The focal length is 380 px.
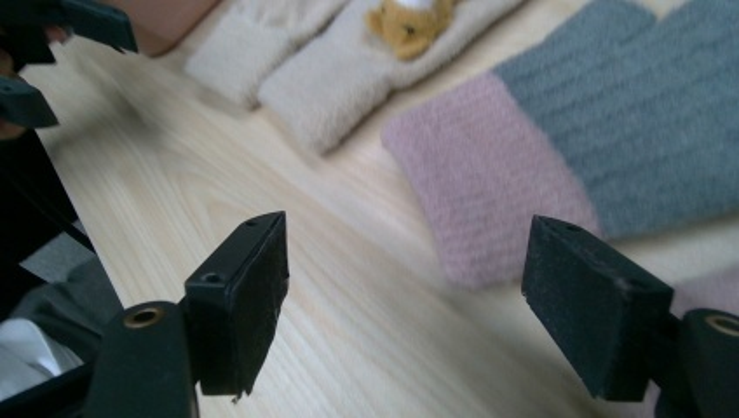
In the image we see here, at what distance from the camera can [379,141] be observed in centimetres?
18.3

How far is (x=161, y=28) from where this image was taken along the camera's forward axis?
0.310 m

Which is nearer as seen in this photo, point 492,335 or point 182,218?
point 492,335

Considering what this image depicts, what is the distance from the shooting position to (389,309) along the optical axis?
0.465 feet

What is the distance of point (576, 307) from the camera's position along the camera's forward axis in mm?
76

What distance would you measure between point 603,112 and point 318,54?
14.9cm

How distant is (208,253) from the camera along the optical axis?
192 mm

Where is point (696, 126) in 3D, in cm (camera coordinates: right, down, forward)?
(10.4, -2.6, 12.0)

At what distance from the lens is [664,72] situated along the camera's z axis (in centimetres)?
13.3

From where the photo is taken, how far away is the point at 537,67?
0.153 metres

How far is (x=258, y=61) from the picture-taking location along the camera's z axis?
0.231 m

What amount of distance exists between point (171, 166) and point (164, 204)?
0.030 meters

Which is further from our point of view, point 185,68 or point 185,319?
point 185,68

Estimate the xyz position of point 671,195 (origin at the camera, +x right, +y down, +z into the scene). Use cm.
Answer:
(9.0, -0.4, 11.1)

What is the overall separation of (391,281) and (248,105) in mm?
149

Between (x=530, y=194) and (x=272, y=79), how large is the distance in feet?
0.529

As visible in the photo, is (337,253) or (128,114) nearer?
(337,253)

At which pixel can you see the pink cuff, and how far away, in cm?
[474,187], 13.2 cm
